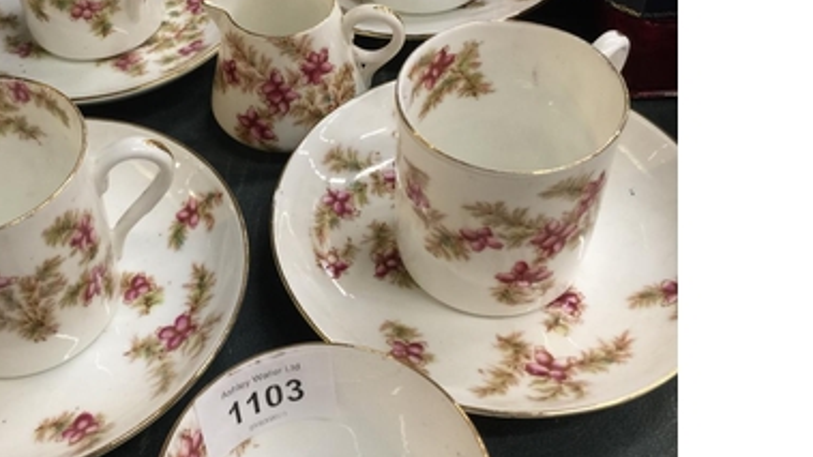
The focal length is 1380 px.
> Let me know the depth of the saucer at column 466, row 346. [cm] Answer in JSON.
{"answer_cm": 36.9}
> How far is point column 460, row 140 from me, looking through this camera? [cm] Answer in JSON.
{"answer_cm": 40.4}
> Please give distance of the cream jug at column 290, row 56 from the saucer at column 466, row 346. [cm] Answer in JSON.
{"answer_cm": 10.1}
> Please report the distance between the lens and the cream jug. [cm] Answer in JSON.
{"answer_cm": 41.0}
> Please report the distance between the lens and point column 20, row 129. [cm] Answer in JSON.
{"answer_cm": 38.5}
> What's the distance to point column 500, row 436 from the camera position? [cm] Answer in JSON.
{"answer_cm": 36.5}
